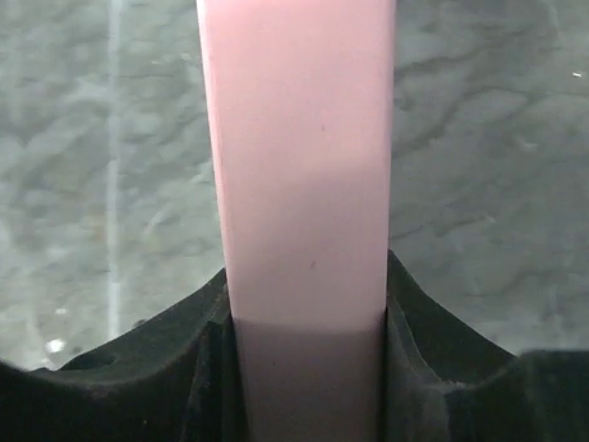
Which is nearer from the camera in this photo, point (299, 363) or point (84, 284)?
point (299, 363)

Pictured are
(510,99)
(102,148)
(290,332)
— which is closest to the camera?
(290,332)

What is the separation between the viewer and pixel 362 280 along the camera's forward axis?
0.093 meters

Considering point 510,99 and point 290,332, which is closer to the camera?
point 290,332

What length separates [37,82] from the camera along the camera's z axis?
0.617 feet

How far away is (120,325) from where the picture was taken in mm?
203

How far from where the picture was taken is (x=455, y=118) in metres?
0.139

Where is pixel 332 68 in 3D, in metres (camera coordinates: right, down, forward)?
(0.006, -0.022, 0.078)

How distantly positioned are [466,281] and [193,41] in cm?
10.4

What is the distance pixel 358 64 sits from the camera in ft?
0.253

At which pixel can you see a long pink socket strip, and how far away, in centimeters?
(300, 102), 8.0 centimeters

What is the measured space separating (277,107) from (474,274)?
0.091 meters

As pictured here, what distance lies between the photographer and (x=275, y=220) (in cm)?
8.9

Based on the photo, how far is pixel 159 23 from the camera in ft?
0.541

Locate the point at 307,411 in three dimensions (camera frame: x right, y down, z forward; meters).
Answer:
(0.003, 0.036, 0.106)

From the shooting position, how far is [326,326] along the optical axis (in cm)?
9.7

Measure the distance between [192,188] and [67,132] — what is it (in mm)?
49

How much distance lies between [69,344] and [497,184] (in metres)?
0.165
